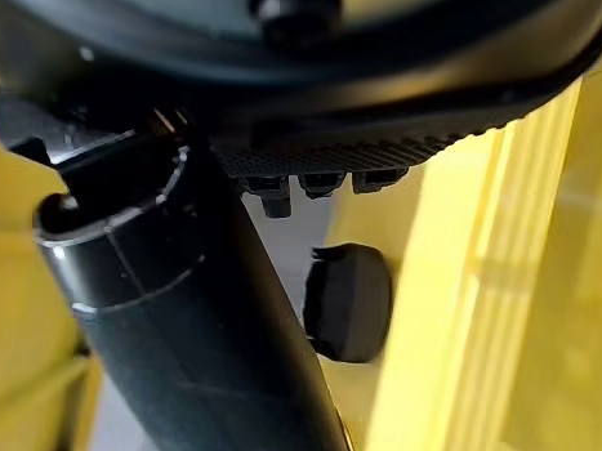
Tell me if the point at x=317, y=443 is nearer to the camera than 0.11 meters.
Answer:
yep
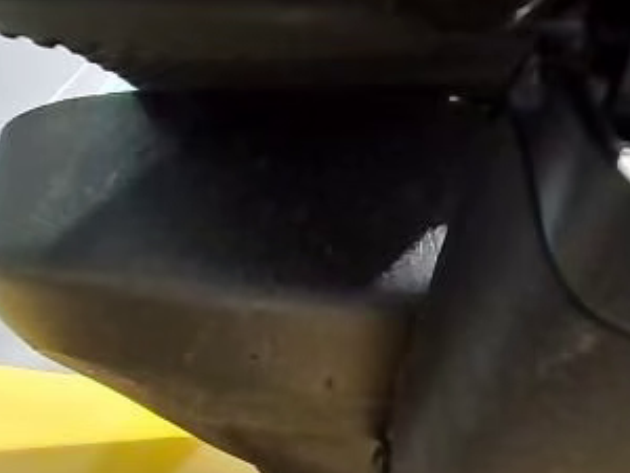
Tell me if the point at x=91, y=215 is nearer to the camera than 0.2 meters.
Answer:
yep
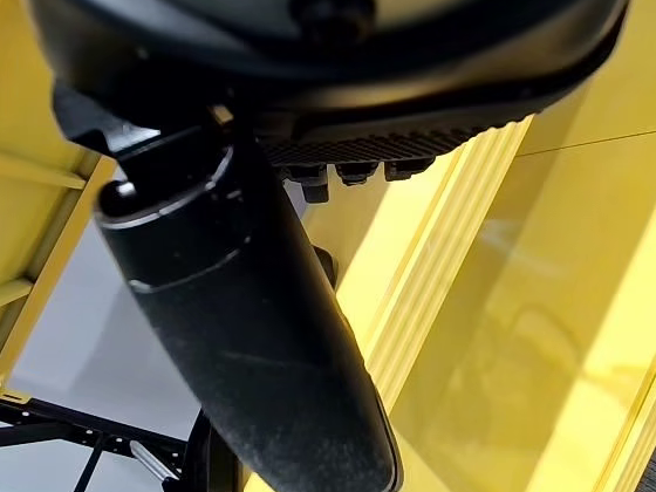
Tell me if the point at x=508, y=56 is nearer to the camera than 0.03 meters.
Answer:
nope
